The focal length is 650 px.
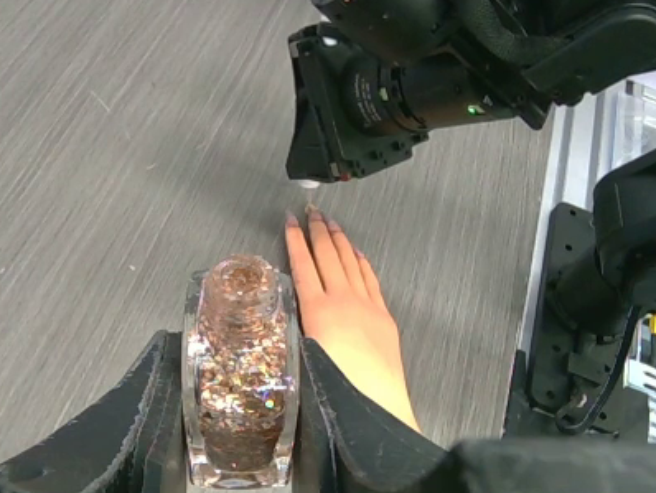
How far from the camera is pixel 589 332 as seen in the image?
507 mm

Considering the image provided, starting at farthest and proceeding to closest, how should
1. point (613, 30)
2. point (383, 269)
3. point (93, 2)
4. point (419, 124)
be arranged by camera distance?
point (93, 2) > point (383, 269) > point (419, 124) > point (613, 30)

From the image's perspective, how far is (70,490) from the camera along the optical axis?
0.061 meters

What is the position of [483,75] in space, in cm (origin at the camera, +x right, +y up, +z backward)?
(7.5, 8.3, -32.9)

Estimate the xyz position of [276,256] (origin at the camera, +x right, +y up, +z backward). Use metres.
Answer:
(-0.040, -0.008, -0.496)

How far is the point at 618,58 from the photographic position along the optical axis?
0.292 metres

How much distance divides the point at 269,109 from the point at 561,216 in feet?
0.884

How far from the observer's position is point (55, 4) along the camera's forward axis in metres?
0.585

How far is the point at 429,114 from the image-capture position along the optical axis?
360 millimetres

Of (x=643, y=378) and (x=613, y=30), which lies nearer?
(x=613, y=30)

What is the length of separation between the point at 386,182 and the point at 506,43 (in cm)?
26.4

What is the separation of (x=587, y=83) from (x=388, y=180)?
27.2 cm

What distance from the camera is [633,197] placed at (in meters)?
0.439

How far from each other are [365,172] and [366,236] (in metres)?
0.109

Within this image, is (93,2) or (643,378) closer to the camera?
(643,378)

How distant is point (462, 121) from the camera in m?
0.354

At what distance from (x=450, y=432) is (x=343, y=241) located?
159 millimetres

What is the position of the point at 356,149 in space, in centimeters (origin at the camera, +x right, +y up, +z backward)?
(1.7, 6.1, -41.5)

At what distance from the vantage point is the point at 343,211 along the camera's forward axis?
0.537 meters

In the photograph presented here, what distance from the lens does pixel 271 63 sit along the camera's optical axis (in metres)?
0.611

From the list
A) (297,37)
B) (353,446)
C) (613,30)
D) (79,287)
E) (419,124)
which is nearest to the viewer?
(353,446)

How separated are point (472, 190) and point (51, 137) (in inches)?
14.12
